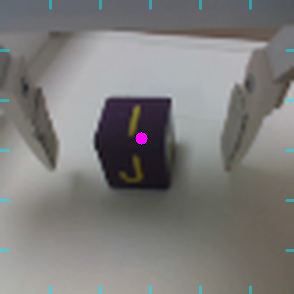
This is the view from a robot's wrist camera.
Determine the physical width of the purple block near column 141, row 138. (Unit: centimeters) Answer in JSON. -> {"estimate_cm": 3.3}
